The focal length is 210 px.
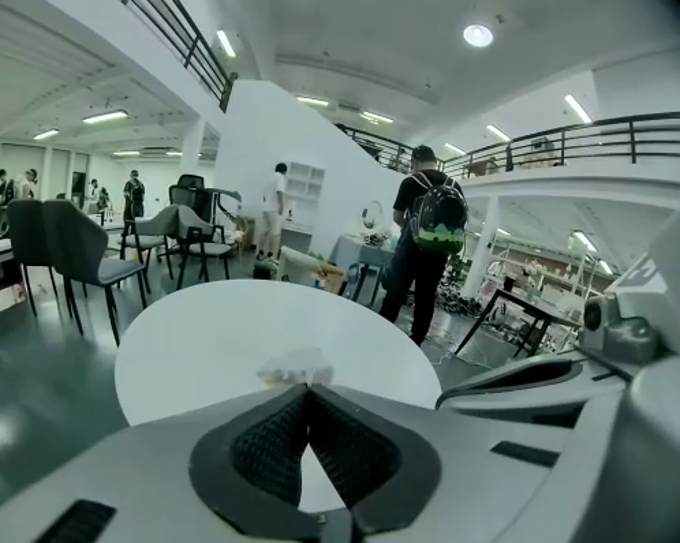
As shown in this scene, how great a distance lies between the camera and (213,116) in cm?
306.7

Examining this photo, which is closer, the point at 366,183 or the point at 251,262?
the point at 251,262

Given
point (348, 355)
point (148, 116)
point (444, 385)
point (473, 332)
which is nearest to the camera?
point (348, 355)

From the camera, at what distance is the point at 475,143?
7.12 meters

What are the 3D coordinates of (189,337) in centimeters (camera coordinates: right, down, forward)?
(-22.2, 9.8, 24.8)

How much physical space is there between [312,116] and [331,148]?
81.5cm

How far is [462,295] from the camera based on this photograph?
4.47 meters

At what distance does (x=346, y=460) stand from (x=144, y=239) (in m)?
2.26

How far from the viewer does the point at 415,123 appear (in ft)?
23.81

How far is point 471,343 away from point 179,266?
149.10 inches

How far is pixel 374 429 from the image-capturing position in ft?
0.21

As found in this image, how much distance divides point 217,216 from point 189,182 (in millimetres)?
887

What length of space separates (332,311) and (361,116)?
9603mm

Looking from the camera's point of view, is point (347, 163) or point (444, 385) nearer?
point (444, 385)

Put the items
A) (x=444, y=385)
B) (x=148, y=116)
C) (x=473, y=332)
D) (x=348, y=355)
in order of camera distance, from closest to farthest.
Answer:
(x=348, y=355), (x=444, y=385), (x=473, y=332), (x=148, y=116)

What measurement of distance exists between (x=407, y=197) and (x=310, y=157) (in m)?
3.28

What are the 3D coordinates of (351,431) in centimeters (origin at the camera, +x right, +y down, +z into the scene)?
(0.7, 6.2, 6.8)

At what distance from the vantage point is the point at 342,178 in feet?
14.00

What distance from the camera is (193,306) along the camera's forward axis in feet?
1.06

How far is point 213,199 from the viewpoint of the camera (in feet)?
9.06

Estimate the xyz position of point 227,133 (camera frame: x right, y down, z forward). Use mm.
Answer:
(-2305, -3059, 3598)

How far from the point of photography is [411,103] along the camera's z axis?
6.11 m

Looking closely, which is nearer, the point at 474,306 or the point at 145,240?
the point at 145,240
